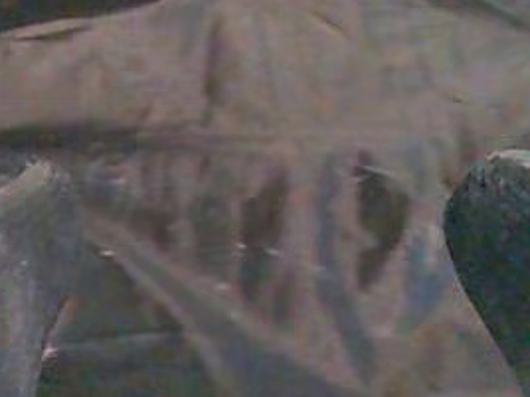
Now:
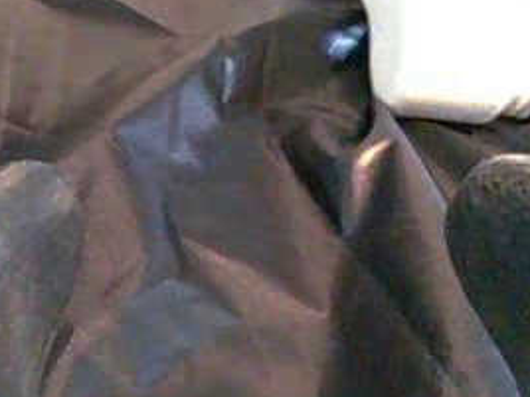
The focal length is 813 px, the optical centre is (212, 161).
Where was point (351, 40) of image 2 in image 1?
out of view
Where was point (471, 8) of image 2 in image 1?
out of view
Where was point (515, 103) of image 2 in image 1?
out of view
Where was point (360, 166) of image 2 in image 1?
out of view
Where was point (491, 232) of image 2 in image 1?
on the gripper
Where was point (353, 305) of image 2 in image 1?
out of view
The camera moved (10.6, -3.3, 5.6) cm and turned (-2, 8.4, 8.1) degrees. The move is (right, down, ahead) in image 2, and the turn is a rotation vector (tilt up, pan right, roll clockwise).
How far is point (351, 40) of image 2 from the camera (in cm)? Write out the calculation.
Same point in image 1: out of view, so can't triangulate
Depth by eye: about 32.9 cm
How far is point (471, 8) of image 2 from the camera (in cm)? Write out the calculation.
Same point in image 1: out of view, so can't triangulate
Depth by eye: about 28.9 cm
